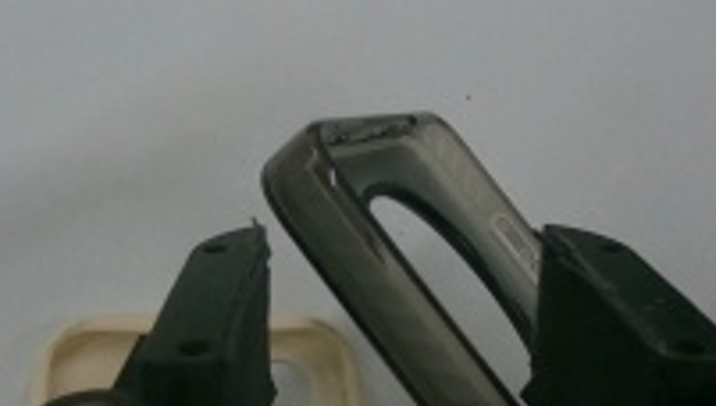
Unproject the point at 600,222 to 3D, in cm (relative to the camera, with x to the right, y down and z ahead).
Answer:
(8.5, 0.7, 27.4)

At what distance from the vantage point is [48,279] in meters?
0.20

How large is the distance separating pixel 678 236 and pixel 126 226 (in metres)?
0.19

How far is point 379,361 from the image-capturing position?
22.1cm

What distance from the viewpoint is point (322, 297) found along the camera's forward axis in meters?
0.23

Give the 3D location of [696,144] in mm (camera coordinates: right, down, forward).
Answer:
(132, -23, 306)

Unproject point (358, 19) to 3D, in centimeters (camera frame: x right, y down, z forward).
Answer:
(0.0, -6.4, 27.4)

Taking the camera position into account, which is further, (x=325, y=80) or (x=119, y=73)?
(x=325, y=80)

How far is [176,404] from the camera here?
0.07m

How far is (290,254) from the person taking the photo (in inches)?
8.95

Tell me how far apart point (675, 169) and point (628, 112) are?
0.03 metres

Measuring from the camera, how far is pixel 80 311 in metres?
0.20

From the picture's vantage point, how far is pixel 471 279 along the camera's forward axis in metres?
0.24

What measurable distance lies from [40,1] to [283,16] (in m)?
0.08

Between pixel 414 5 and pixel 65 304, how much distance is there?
0.539 feet

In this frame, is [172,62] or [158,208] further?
[172,62]

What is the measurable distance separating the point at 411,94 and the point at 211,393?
20.5 centimetres

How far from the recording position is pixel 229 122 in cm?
23.8

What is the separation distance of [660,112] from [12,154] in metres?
0.23

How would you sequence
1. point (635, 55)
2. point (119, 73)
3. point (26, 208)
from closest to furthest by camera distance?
point (26, 208)
point (119, 73)
point (635, 55)

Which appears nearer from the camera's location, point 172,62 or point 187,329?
point 187,329

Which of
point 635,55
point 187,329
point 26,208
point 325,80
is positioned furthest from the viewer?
point 635,55

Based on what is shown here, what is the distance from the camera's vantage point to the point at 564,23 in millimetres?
309
